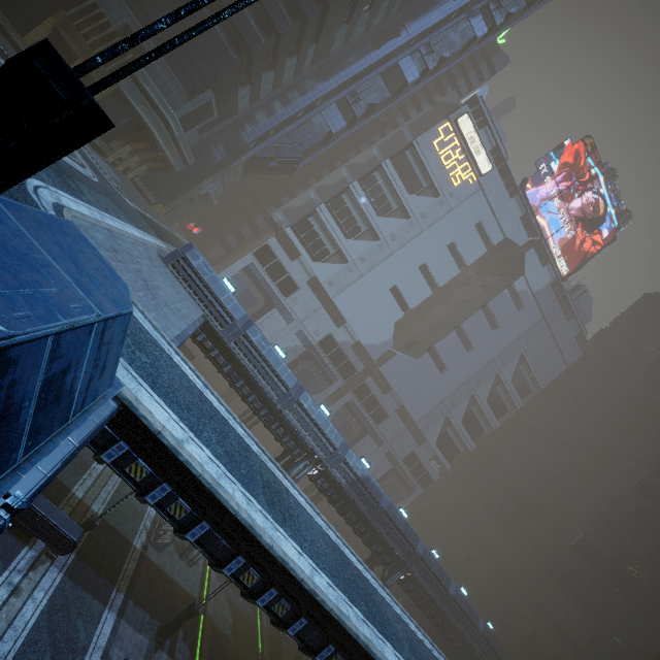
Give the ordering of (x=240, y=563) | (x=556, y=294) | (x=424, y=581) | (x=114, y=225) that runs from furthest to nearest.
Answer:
(x=556, y=294) → (x=424, y=581) → (x=114, y=225) → (x=240, y=563)

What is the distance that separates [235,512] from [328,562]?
4.92 m

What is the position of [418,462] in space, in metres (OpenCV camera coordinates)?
(15.35, 23.08, 57.47)

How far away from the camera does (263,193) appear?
191 ft

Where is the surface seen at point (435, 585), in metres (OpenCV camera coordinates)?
(9.31, 22.48, 29.06)

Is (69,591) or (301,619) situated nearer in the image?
(301,619)

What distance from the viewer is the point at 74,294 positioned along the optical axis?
2648mm

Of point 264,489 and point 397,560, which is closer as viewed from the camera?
point 264,489

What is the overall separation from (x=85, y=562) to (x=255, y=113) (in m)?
40.7

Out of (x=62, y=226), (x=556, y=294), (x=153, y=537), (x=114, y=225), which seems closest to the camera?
(x=62, y=226)

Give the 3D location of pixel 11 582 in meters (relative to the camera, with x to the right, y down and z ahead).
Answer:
(-13.36, 10.59, 13.86)

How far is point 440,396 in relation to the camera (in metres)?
56.5

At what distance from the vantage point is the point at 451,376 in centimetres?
5644

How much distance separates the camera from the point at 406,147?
50.9m

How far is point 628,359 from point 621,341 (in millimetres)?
3665

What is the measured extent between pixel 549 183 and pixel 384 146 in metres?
29.2

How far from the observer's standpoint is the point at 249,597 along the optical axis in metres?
8.56

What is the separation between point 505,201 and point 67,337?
64071 millimetres

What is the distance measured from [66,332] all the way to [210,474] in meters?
6.12

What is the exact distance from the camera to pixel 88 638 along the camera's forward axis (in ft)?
49.1

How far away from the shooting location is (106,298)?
316cm

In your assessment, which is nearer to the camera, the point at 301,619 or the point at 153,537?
the point at 301,619

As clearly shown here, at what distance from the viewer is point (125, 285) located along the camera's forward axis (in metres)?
3.90
